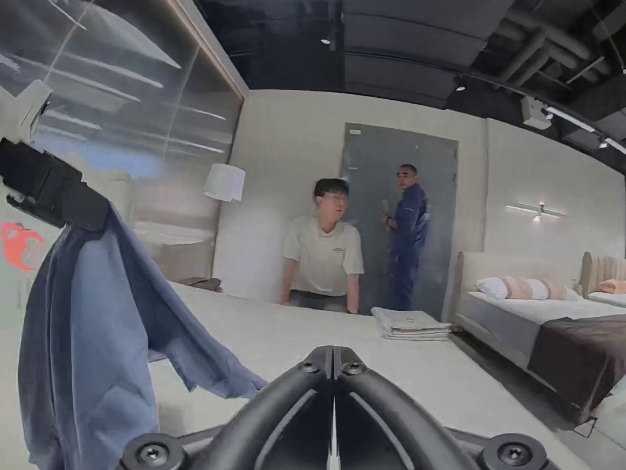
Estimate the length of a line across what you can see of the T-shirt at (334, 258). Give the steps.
Real size ≈ 47.2 cm
Edge pixels: (283, 249), (363, 263)
Size in the image = √((363 - 283)² + (263 - 249)²) = 81 px
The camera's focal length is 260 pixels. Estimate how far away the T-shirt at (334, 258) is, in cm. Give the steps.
Depth = focal length · real size / size in the image = 260 · 47.2 / 81 = 151.5 cm
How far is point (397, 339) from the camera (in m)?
0.97
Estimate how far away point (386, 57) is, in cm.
217.2
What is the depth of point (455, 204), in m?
2.90
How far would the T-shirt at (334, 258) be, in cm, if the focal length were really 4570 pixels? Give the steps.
Depth = focal length · real size / size in the image = 4570 · 47.2 / 81 = 2663.0 cm
